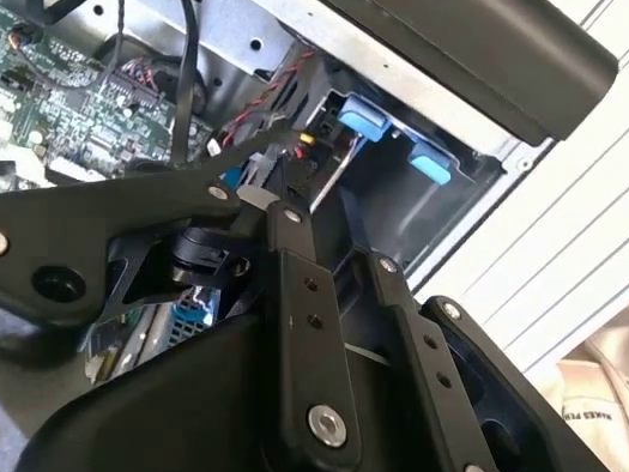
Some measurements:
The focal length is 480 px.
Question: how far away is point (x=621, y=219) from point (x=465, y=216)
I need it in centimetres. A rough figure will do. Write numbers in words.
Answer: twenty-eight centimetres

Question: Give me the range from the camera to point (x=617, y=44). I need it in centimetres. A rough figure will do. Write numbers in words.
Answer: thirty-one centimetres

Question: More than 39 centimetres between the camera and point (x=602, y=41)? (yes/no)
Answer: no

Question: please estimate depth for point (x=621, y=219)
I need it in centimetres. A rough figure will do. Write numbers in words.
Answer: thirty-eight centimetres

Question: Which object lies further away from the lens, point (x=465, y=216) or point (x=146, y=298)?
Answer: point (x=465, y=216)

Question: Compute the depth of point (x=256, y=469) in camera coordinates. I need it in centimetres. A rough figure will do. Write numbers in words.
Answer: six centimetres

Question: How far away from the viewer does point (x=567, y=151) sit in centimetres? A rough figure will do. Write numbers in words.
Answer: thirty-five centimetres

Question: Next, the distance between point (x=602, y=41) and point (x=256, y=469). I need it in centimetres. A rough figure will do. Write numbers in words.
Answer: thirty-five centimetres

